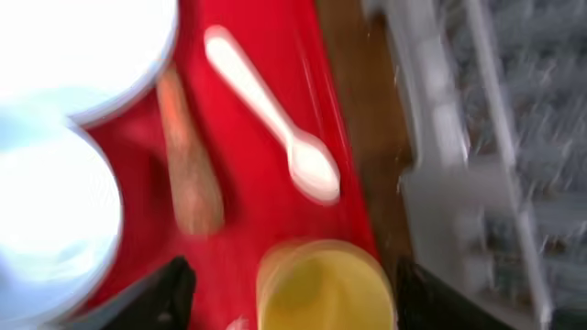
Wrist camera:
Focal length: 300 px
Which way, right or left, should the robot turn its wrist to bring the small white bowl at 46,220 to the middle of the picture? left
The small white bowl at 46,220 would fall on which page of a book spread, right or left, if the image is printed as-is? left
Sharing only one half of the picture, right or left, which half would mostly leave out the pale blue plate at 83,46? right
